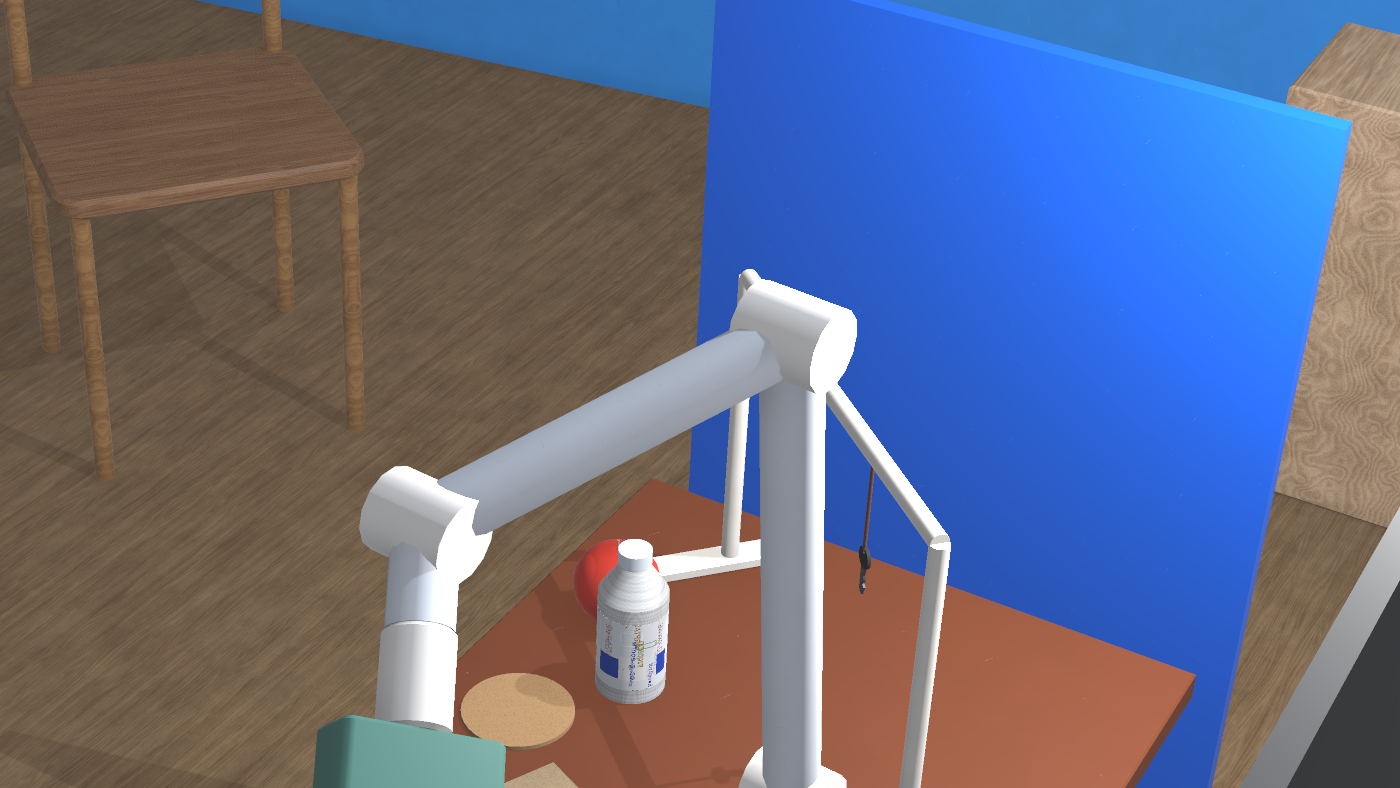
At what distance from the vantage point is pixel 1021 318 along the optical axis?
227.3cm

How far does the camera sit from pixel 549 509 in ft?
11.640

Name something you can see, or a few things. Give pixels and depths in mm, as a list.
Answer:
- key (865, 565): 1997 mm

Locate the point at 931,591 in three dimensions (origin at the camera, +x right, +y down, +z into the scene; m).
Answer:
(0.176, 0.150, 1.857)

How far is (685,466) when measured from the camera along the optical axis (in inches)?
144.05

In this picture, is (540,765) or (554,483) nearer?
(554,483)

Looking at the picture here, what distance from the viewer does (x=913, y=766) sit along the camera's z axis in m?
1.950

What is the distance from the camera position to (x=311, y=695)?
10.400ft

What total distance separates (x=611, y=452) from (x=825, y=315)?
161 millimetres

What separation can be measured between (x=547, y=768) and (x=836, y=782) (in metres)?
0.317

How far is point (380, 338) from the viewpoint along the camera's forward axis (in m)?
3.927

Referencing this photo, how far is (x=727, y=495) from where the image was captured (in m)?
2.292

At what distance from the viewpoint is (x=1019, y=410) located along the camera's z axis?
2.322 m

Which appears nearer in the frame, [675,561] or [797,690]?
[797,690]

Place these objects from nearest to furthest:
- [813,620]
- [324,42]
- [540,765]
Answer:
[813,620] → [540,765] → [324,42]

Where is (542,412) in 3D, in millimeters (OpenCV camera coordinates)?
(-243, 29, 3765)

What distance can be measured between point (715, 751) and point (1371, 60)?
1.811 metres

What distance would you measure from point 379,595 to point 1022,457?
1.278m
